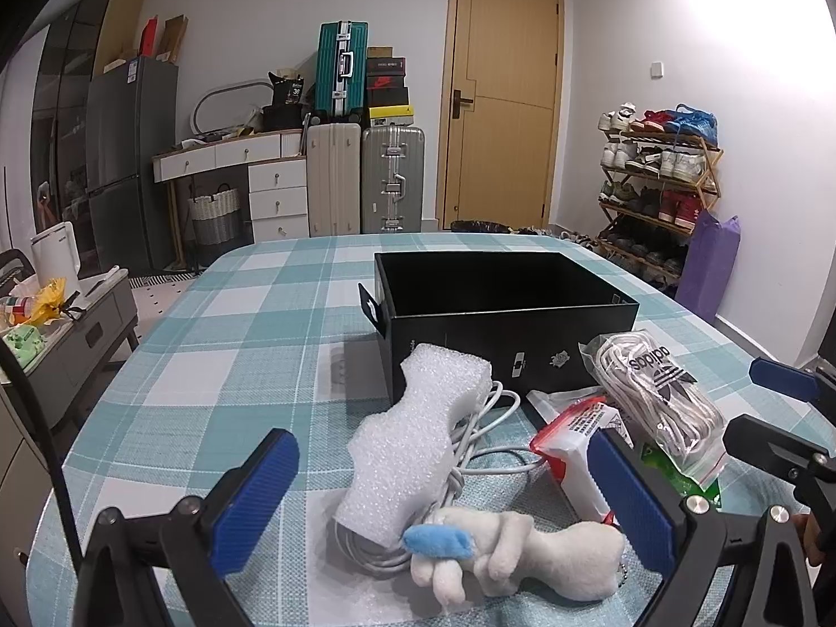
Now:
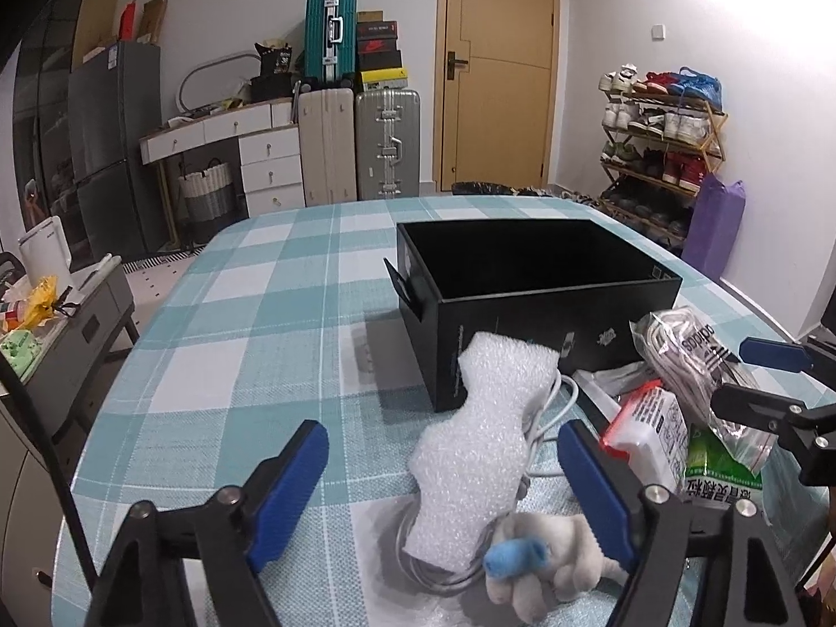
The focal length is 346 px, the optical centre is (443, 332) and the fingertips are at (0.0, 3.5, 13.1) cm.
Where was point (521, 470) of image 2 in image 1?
[442, 459]
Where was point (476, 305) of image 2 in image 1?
[426, 322]
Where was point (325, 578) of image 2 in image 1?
[275, 551]
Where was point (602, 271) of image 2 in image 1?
[562, 298]
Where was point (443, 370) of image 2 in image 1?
[398, 380]
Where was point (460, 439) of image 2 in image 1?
[391, 428]
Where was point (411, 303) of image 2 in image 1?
[377, 323]
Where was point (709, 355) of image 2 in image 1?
[660, 374]
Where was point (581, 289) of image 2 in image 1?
[532, 311]
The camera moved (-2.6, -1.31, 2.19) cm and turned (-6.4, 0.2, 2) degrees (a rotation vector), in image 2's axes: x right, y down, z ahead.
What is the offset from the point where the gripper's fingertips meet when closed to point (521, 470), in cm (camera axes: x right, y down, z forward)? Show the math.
Match in image 1: (442, 459)
Lens distortion: small
With the camera's turn undone = (442, 459) rotated by (6.4, -0.2, -2) degrees = (444, 417)
Shift in x = 444 - 521 = -77 px
Pixels from centre = 444 - 443 = 1 px
Depth = (focal length * move right - pixels from centre * move ahead) / shift = (346 * (-2.6) - 1 * 2.19) / (-77) = (-899.6 - 2.19) / (-77) = -901.79 / (-77) = 11.7 cm
Right of the camera: about 2.8 cm
Down from the camera: about 5.1 cm
From the fingertips = (right, down, depth) - fingertips = (2.8, 5.1, 11.7) - (0.0, 3.5, 13.1) = (2.8, 1.6, -1.4) cm
Is that point where the fingertips would close? maybe
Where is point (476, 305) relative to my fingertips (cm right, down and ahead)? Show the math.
Match in image 1: (426, 322)
Lens distortion: small
With the camera's turn undone = (426, 322) rotated by (6.4, -0.2, -2) degrees = (424, 284)
Shift in x = 424 - 476 = -52 px
Pixels from centre = 424 - 443 = -19 px
Depth = (focal length * move right - pixels from centre * move ahead) / shift = (346 * (-2.6) - (-19) * 2.19) / (-52) = (-899.6 - (-41.61)) / (-52) = -857.99 / (-52) = 16.5 cm
Right of the camera = (x - centre x) * depth / focal length = (476 - 443) * 16.5 / 346 = 1.6 cm
Down from the camera = (y - centre y) * depth / focal length = (305 - 332) * 16.5 / 346 = -1.3 cm
From the fingertips = (right, down, depth) - fingertips = (1.6, -1.3, 16.5) - (0.0, 3.5, 13.1) = (1.6, -4.8, 3.4) cm
Is that point where the fingertips would close? no
